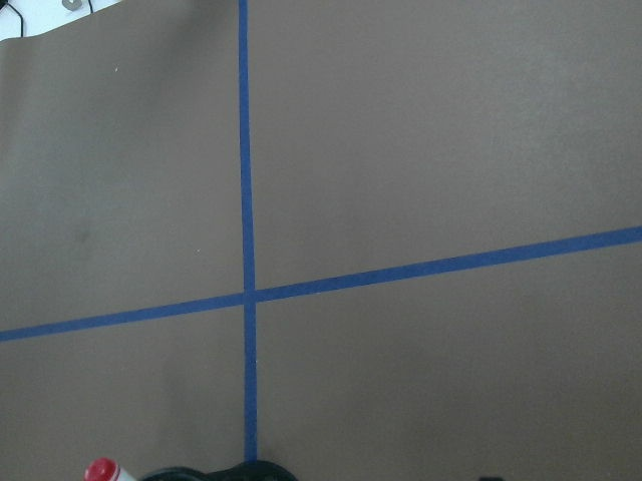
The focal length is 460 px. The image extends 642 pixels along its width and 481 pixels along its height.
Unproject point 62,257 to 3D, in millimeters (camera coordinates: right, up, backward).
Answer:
(-253, -18, -453)

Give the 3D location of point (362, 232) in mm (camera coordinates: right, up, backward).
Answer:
(32, 5, -355)

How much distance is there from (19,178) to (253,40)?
0.30 meters

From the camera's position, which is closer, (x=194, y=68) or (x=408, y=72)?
(x=408, y=72)

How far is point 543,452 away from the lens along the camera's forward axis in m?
0.27

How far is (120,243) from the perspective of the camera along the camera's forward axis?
0.43 metres

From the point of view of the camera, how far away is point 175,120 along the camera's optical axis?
0.47 meters

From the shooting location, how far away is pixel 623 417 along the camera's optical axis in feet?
0.86

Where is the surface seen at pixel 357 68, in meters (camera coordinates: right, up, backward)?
(0.032, 0.151, -0.410)

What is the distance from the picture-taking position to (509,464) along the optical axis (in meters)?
0.27

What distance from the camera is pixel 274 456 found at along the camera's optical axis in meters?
0.32

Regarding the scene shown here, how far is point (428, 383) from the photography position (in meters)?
0.30

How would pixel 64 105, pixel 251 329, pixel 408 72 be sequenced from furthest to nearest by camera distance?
pixel 64 105
pixel 408 72
pixel 251 329

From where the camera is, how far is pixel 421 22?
15.90 inches

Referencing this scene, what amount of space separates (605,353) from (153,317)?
332mm

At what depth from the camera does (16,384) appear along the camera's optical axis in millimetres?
418

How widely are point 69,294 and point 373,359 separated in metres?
0.30

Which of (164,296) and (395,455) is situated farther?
(164,296)

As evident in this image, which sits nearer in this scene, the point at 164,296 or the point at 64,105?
the point at 164,296

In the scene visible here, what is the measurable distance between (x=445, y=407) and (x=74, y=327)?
0.33 meters

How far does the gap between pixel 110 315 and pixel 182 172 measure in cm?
14.4

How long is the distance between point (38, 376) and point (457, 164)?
1.321ft

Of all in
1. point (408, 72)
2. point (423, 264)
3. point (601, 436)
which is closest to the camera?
point (601, 436)
